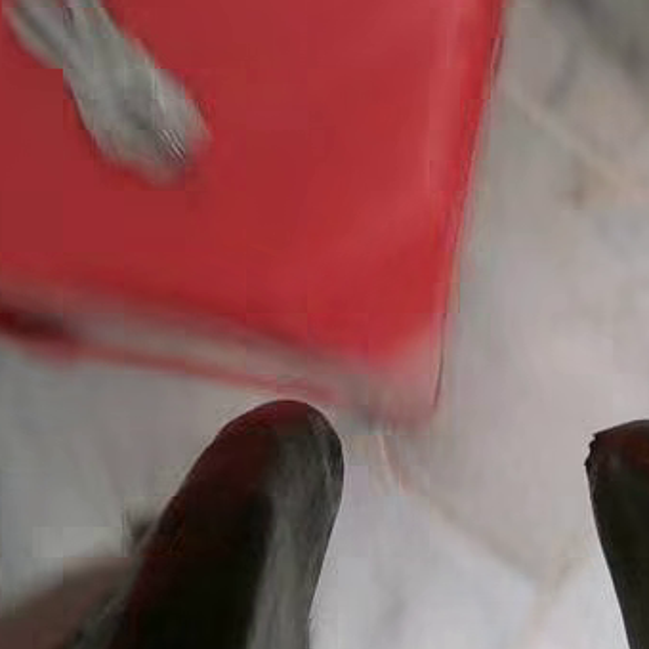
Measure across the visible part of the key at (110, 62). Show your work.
Real size: about 1.8 cm
Opposite edges: (70, 93), (138, 41)
Size in pixels = sqrt((138 - 70)^2 + (93 - 41)^2) = 86 px
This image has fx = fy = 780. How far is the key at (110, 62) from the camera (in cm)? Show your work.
Depth = focal length * real size / size in pixels = 780 * 1.8 / 86 = 16.3 cm
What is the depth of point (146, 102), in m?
0.164
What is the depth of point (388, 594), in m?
0.629
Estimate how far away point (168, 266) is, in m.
0.169
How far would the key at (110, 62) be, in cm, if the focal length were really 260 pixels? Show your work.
Depth = focal length * real size / size in pixels = 260 * 1.8 / 86 = 5.4 cm
